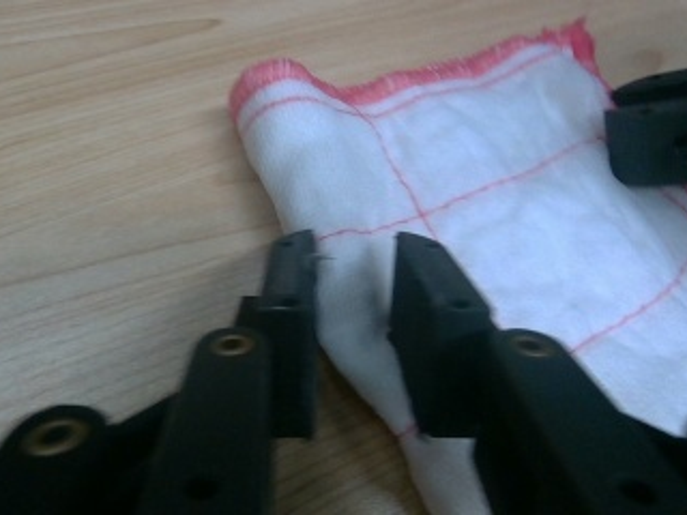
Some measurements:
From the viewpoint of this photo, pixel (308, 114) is 10 cm away.
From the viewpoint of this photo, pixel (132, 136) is 12 cm away.
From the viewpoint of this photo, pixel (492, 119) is 15 cm away.
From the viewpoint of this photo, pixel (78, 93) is 12 cm away.
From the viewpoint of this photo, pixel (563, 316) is 11 cm away.
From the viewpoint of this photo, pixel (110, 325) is 10 cm away.
